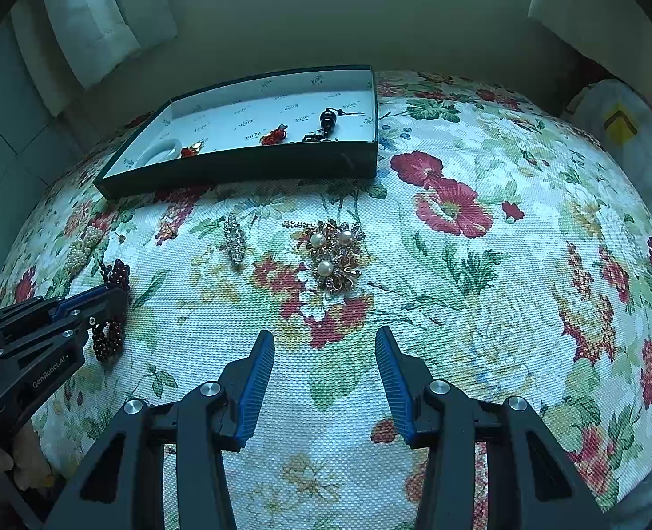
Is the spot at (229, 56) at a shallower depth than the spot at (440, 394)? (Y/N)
N
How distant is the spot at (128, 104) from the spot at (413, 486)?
87.4 centimetres
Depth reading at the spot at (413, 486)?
9.6 centimetres
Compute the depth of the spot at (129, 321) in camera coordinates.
16.5 centimetres
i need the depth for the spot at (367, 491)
9.8 centimetres
